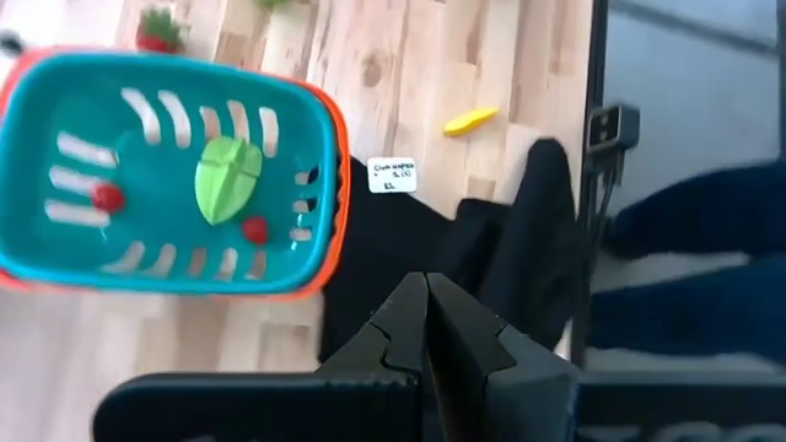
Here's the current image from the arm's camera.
**Question:** Which side of the white tag @ (391, 171) needs a block so the red cherry @ (107, 197) can't slide sideways into it, right or left, from the camera's view?
**Answer:** Left.

**Question:** Could the gripper sweep through the whole right half of the photo and hit the red cherry @ (107, 197)?
**Answer:** No.

